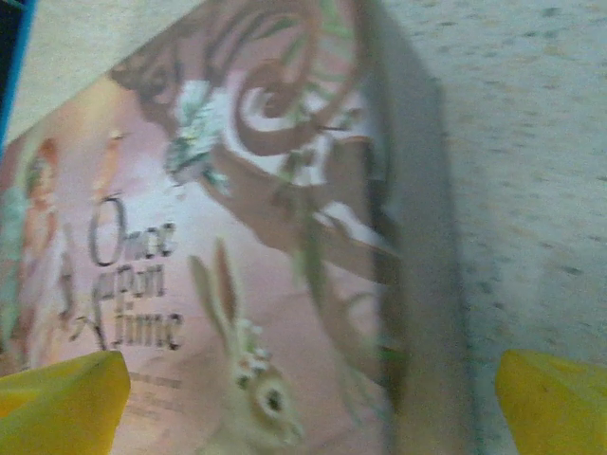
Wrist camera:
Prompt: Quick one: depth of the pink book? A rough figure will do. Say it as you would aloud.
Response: One hundred four millimetres.

